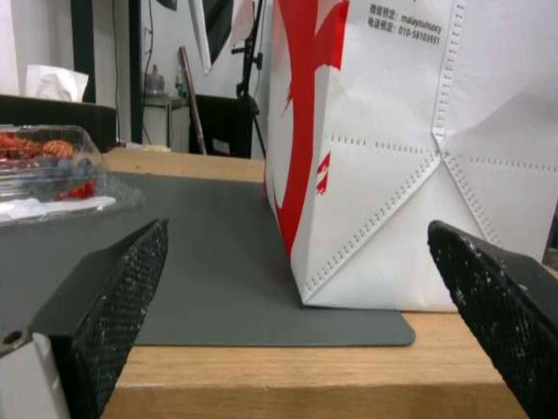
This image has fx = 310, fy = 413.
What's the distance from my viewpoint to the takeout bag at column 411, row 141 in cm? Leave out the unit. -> 21.8
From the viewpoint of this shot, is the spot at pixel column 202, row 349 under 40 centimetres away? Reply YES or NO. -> YES
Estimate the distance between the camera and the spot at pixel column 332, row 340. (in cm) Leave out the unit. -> 20.0
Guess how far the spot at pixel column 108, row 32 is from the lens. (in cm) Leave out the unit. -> 113.2
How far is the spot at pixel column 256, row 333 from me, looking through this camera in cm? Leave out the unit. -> 19.8
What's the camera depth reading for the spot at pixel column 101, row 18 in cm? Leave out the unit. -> 108.1
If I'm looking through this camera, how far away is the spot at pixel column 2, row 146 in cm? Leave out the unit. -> 43.4
